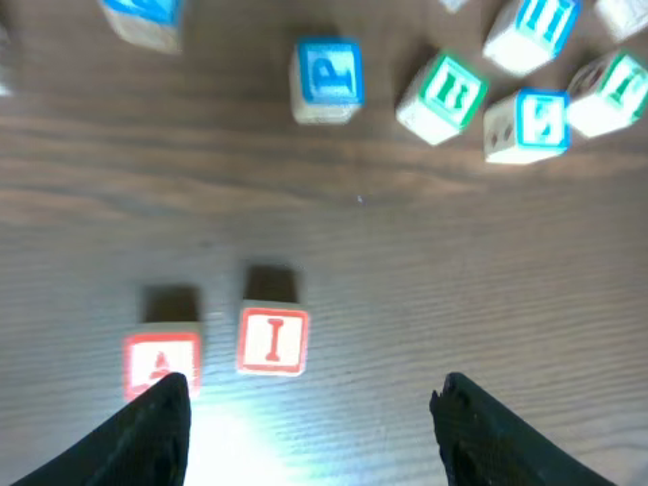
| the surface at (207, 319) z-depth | 22 cm |
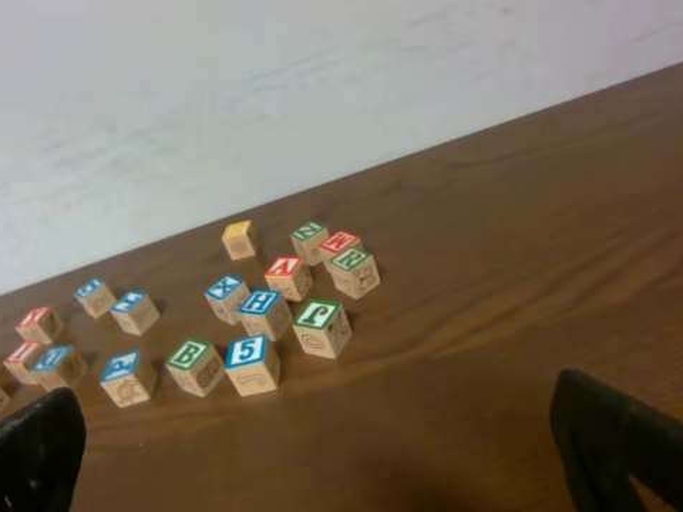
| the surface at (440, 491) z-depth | 24 cm |
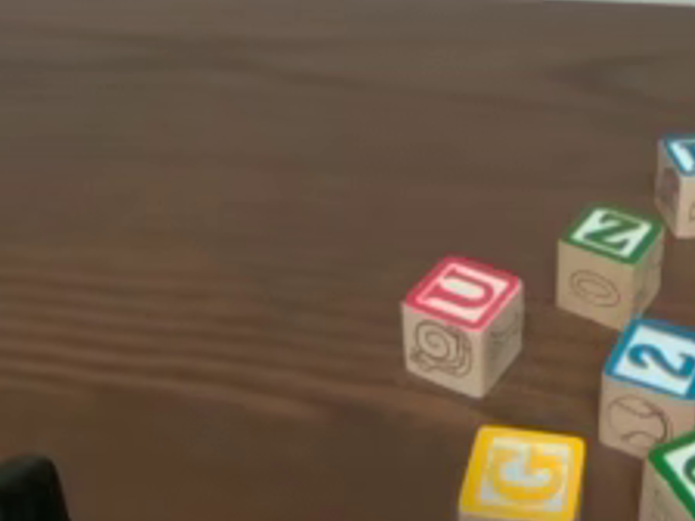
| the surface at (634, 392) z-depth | 29 cm |
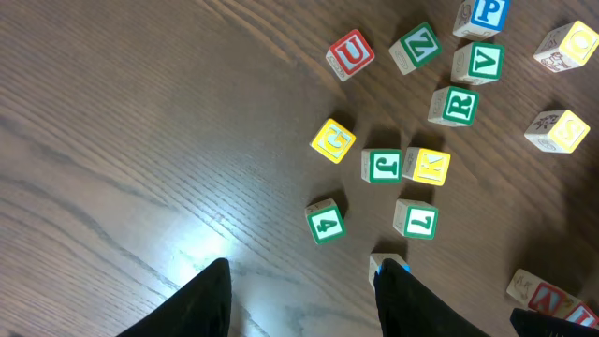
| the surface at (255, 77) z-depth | 29 cm |
